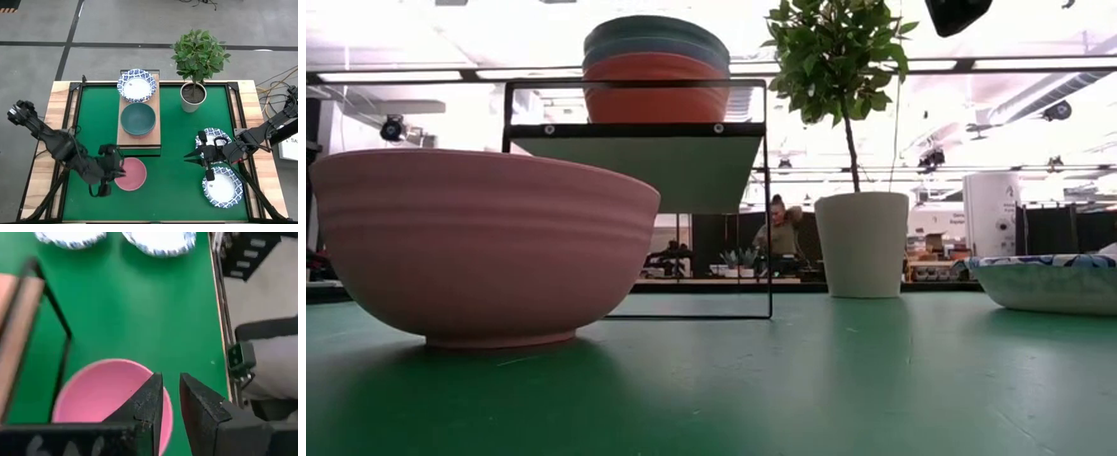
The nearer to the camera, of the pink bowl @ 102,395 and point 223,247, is the pink bowl @ 102,395.
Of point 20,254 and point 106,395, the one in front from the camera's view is point 106,395.
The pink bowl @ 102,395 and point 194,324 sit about 0.229 metres from each other.
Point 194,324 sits 0.416 metres from the camera.
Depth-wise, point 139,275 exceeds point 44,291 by 0.195 metres.
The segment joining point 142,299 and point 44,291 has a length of 0.207 metres.
